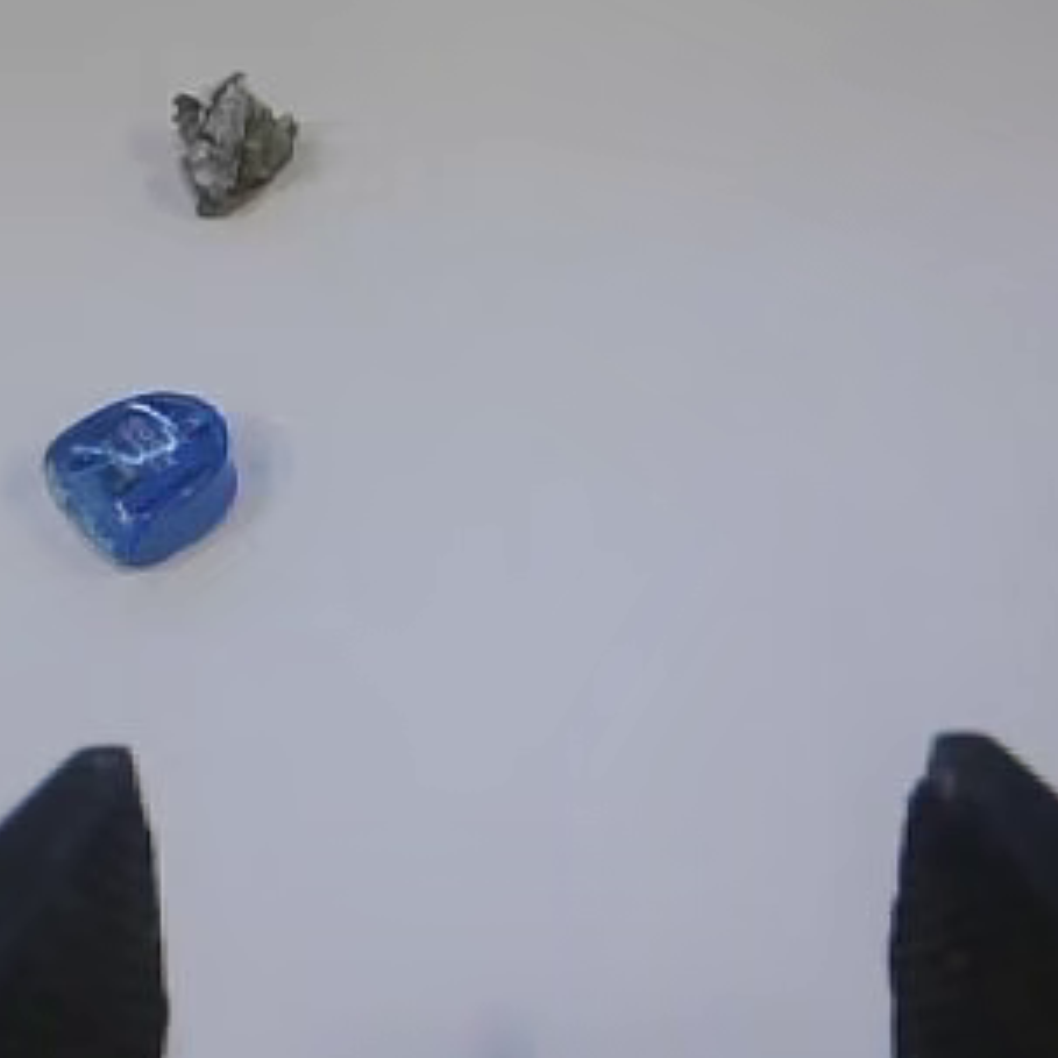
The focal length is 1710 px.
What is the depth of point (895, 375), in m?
0.44
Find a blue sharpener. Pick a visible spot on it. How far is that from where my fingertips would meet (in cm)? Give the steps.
Where the fingertips would meet: pixel (521, 788), depth ≈ 12.1 cm
Blue sharpener: pixel (137, 476), depth ≈ 38.7 cm
Ahead = object depth - fingertip depth = 38.7 - 12.1 = 26.6 cm
Right of the fingertips ≈ -8.9 cm
Down from the fingertips ≈ -1.5 cm
Total distance = √(ahead² + right² + down²) = √(26.6² + (-8.9)² + (-1.5)²) = 28.1 cm
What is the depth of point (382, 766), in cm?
36.4
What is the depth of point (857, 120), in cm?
49.8
